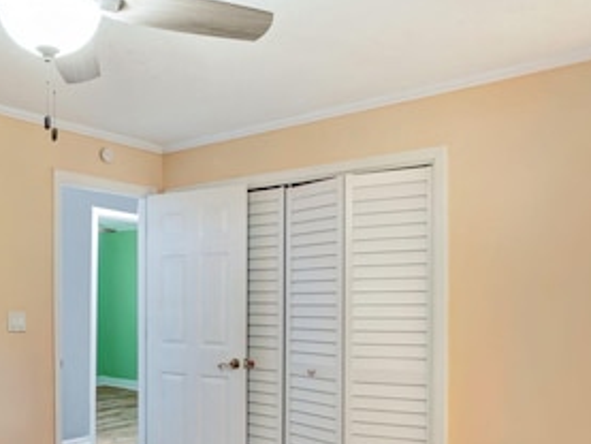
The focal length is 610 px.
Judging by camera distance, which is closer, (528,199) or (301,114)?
(528,199)

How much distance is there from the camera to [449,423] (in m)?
3.18

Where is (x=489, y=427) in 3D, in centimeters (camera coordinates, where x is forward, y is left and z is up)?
(310, -91, -101)

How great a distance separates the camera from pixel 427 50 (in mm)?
3003

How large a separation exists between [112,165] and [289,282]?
1.45 metres

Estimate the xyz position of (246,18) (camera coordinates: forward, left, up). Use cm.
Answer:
(187, 16, 58)

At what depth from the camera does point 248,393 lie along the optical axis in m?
3.83

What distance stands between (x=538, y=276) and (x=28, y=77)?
8.61ft

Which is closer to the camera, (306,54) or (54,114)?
(306,54)

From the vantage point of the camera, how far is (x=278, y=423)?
12.1ft

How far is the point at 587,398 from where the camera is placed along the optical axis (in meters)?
2.91

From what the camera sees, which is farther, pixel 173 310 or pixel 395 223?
pixel 173 310

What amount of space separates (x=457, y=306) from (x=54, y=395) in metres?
2.35

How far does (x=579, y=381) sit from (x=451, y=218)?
0.94 meters

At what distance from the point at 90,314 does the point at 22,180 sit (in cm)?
187

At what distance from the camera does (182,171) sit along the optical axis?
4.39 metres

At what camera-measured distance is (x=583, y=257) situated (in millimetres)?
3007

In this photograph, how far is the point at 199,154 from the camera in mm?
4316

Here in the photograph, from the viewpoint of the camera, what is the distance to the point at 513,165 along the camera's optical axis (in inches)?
126

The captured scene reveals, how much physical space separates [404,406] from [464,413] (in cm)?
29

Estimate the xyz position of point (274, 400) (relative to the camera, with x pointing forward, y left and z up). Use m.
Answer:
(3.73, 0.14, -1.11)
